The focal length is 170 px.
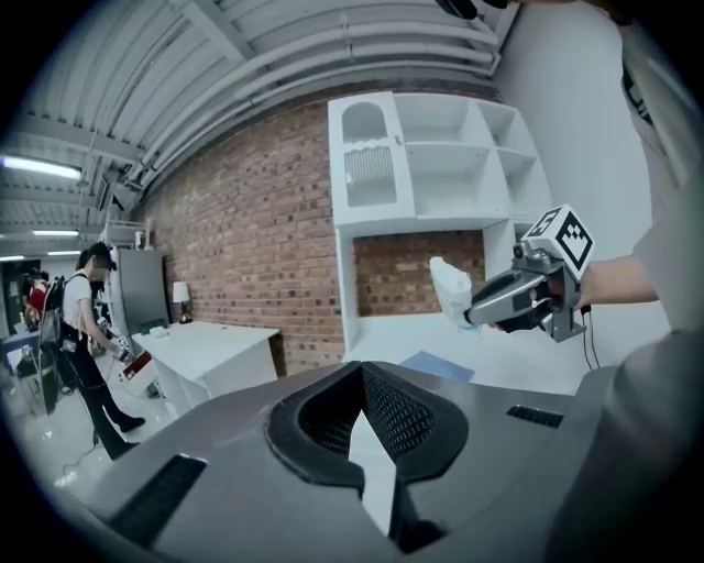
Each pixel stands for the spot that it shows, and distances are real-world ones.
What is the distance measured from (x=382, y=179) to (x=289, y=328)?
986 mm

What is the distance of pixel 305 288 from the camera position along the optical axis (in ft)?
3.224

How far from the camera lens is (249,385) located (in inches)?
27.71

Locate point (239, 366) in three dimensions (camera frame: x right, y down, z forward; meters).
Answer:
(-0.576, 0.430, 0.671)

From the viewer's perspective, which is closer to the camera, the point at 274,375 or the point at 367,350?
the point at 367,350

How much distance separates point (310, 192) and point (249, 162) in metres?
0.645

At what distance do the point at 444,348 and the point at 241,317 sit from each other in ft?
4.276

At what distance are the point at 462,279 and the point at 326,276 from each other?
836mm

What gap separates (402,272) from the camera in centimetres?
88.7

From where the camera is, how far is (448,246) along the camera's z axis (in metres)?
0.836

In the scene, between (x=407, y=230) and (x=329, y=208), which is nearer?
(x=407, y=230)

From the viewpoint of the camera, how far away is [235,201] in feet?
3.321

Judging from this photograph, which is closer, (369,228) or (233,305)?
(369,228)

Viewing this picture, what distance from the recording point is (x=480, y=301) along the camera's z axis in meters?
0.182

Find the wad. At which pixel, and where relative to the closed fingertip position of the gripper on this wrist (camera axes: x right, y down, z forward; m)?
[451, 289], offset (0.105, -0.042, 0.069)

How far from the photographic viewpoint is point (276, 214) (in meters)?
0.971

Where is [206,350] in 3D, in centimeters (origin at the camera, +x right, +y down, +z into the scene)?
(-79.3, 37.2, 66.8)

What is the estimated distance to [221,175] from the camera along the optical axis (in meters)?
1.020
